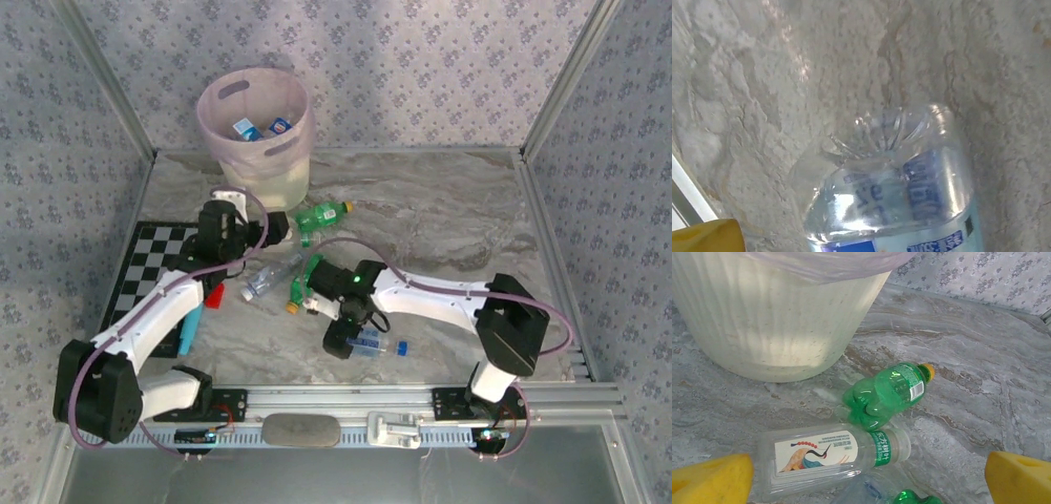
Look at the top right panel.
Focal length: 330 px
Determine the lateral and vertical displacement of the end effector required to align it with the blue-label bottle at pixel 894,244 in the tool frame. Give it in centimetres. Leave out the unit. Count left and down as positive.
0.4, 0.4
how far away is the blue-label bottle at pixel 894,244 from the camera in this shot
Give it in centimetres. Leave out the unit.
9.5
